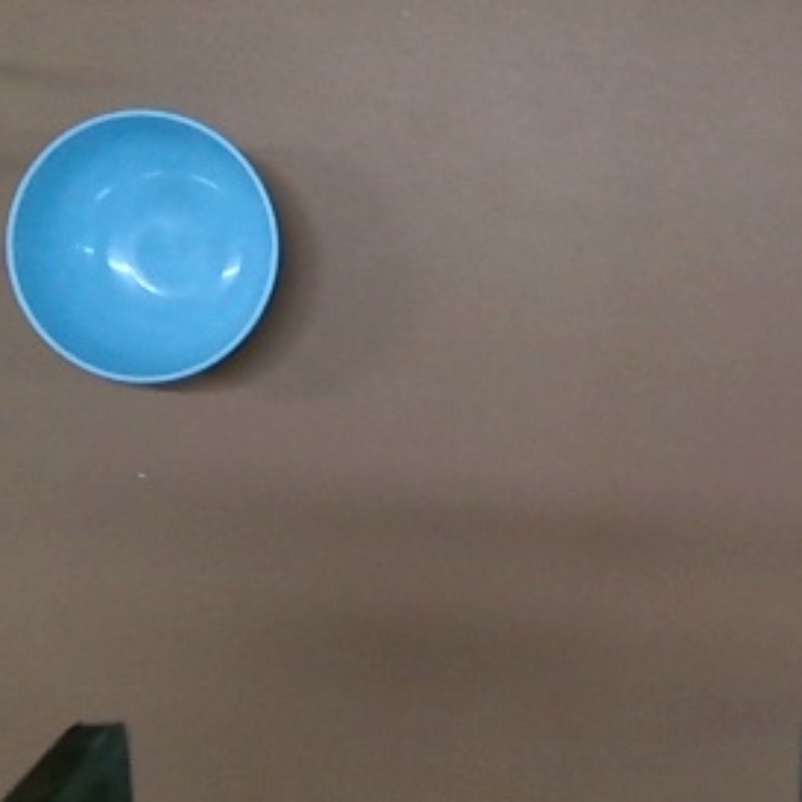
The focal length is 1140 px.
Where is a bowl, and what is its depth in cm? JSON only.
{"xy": [139, 229], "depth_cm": 59.3}
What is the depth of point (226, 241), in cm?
59.3
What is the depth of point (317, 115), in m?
0.607
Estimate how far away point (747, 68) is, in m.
0.606
